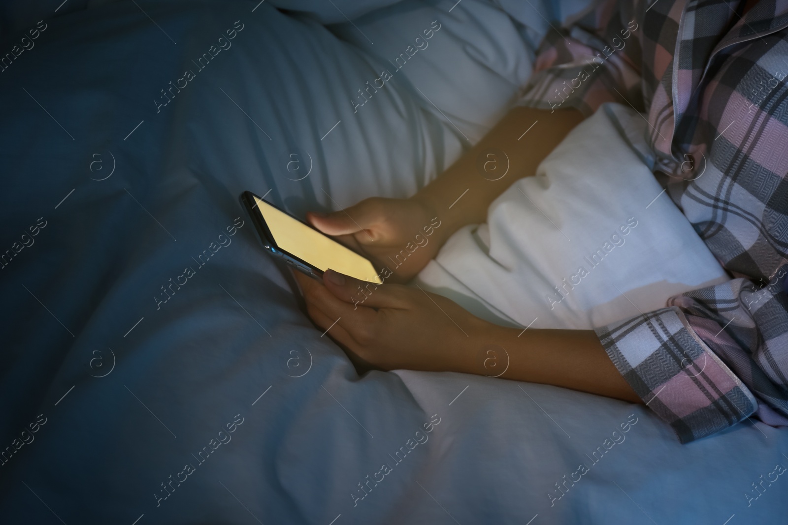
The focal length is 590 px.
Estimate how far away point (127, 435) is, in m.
0.428
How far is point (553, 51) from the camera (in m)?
0.750
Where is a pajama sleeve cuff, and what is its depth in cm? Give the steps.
Position in the image: (676, 374)
Endpoints: (616, 322), (736, 422)
Span in pixels = sqrt((736 - 616)^2 + (422 - 322)^2) = 156 px
Actual span ≈ 13.2 cm
Distance from the camera = focal length * actual span / span in pixels = 590 * 13.2 / 156 = 49.9 cm
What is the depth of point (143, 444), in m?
0.428
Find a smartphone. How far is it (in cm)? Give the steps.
Position in the image: (303, 243)
Endpoints: (240, 199), (380, 283)
Span in pixels = sqrt((380 - 240)^2 + (283 - 199)^2) = 163 px
Actual span ≈ 15.5 cm
Distance from the camera = focal length * actual span / span in pixels = 590 * 15.5 / 163 = 56.1 cm
